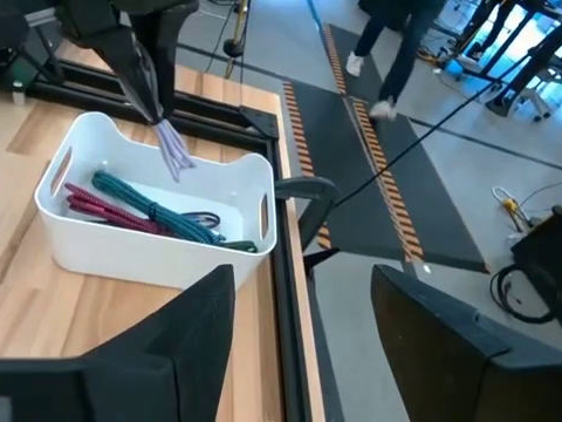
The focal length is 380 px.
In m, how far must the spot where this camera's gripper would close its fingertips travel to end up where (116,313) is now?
0.275

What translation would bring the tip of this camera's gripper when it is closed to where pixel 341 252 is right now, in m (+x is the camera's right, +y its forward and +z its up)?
(0.259, 1.575, -0.166)

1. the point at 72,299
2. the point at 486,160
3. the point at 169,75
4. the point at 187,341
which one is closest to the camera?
the point at 187,341

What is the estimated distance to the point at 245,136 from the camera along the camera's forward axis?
53.6 centimetres

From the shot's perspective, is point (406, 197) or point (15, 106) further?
point (406, 197)

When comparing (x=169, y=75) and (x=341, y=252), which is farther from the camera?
(x=341, y=252)

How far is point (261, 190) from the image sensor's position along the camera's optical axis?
411mm

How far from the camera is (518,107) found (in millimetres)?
4178

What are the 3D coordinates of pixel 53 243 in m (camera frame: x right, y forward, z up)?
(-0.189, 0.308, -0.027)

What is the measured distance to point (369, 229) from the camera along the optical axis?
73.82 inches

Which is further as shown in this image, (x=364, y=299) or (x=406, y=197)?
(x=406, y=197)

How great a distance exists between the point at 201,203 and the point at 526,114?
4.729 m

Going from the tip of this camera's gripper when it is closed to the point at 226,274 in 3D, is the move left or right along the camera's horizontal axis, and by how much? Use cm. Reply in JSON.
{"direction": "left", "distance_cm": 2.2}

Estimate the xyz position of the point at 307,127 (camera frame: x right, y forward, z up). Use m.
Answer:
(0.160, 2.308, 0.509)

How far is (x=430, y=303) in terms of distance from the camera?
0.080m

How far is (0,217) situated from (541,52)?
4.538 meters

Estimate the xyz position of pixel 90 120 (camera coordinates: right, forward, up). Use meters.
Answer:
(-0.182, 0.358, 0.087)

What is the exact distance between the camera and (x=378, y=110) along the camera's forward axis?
2.722 meters

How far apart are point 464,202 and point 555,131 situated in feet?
8.439

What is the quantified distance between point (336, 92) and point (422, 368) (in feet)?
9.526

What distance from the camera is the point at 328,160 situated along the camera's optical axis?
2.150 m

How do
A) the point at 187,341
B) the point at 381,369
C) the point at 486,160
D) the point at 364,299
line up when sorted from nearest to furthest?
the point at 187,341 < the point at 381,369 < the point at 364,299 < the point at 486,160

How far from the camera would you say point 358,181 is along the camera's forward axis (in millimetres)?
2120

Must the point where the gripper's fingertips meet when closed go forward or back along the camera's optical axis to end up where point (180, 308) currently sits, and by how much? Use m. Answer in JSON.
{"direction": "back", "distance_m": 0.035}

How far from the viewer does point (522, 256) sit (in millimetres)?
2096

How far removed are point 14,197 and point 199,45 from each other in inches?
92.78

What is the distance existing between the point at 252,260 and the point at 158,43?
0.610 feet
